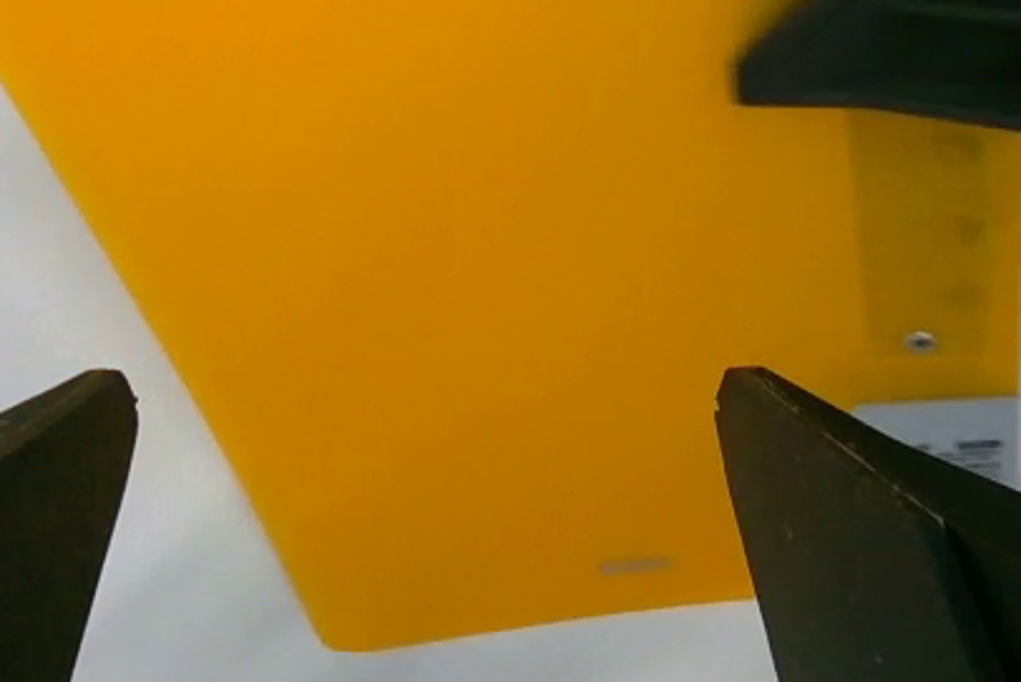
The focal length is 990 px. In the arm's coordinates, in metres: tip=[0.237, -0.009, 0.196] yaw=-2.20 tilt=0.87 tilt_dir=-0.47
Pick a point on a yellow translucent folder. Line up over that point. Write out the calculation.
Yellow translucent folder: pixel (456, 313)
Going straight down, the gripper lands at: (519, 331)
Gap right in the image ≈ -0.016 m
Gap up in the image ≈ 0.005 m
Image right, in the arm's axes = (cos(yaw), sin(yaw)) = (cos(-2.20), sin(-2.20)) = (-0.589, -0.808)
Image up, in the arm's axes = (-sin(yaw), cos(yaw)) = (0.808, -0.589)
Move = gap right × image right + gap up × image up = -0.016 × (-0.589, -0.808) + 0.005 × (0.808, -0.589) = (0.013, 0.010) m
Target = tip + move = (0.237, -0.009) + (0.013, 0.010) = (0.250, 0.001) m
Distance to move = √(0.013² + 0.010²) = 0.016 m
Lined up already (within 0.02 m)? 0.016 < 0.02, so yes
